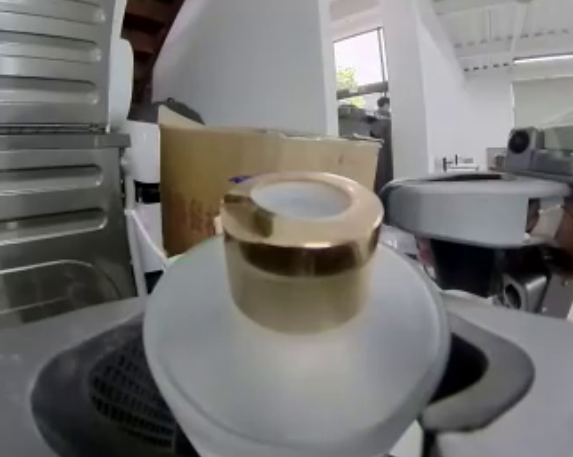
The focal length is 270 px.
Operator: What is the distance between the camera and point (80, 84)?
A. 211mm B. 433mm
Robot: B. 433mm
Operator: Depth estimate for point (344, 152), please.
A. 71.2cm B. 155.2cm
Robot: A. 71.2cm
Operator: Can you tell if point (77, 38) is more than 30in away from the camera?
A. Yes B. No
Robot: B. No
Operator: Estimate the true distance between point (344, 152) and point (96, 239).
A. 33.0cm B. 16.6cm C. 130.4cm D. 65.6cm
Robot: D. 65.6cm
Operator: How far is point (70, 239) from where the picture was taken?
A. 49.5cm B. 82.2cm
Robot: A. 49.5cm
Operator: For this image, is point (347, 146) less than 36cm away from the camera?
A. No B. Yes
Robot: A. No
